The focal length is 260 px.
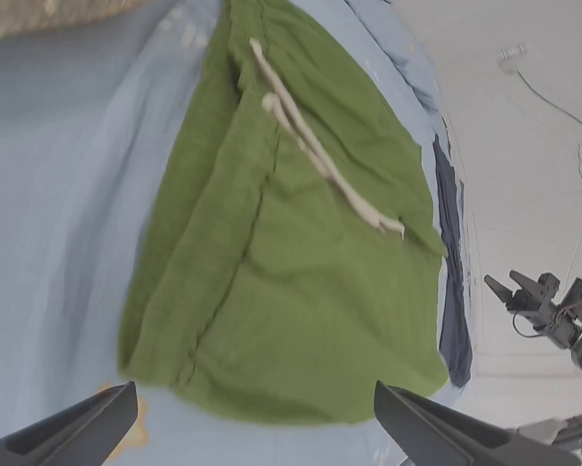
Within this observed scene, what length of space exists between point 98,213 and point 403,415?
150mm

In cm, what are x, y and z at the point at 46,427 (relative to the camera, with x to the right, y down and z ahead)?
(-6.0, 4.8, 3.6)

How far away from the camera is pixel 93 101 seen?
106 mm

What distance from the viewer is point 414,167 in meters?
0.319

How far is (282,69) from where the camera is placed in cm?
18.0

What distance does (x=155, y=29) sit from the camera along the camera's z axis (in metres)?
0.137

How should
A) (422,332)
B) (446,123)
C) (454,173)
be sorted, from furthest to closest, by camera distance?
(446,123)
(454,173)
(422,332)

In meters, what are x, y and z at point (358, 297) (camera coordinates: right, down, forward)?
(0.048, 0.044, 0.177)

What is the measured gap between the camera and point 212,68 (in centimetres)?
15.1

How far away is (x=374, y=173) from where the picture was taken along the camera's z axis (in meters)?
0.264

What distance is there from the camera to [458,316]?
1.883 feet

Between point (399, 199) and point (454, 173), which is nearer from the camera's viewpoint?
point (399, 199)

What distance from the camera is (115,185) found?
110mm

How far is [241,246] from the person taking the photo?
0.122m

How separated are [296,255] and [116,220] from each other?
93 millimetres

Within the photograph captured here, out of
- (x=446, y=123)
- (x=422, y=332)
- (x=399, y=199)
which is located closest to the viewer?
(x=399, y=199)

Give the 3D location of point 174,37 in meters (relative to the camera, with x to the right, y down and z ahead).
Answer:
(-0.076, -0.139, 0.147)

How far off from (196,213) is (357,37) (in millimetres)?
571

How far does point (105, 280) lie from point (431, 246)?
434 mm

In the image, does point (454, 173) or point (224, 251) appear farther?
point (454, 173)

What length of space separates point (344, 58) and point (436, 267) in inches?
15.59

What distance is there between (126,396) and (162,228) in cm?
7.6

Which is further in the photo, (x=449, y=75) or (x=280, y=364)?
(x=449, y=75)
